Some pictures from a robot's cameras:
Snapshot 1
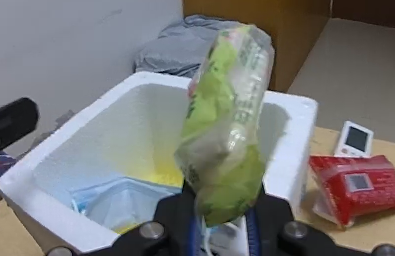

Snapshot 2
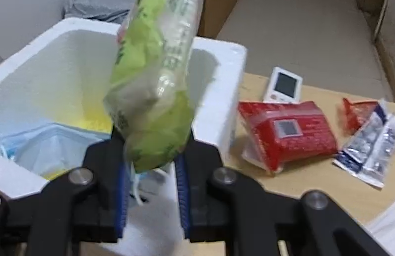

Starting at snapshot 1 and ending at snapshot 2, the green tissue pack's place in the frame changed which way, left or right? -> Left.
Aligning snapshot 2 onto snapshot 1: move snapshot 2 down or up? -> Down.
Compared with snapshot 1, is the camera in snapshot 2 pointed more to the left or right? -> Right.
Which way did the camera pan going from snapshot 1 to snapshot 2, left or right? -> Right.
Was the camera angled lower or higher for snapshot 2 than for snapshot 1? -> Lower.
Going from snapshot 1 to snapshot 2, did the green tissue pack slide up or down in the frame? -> Up.
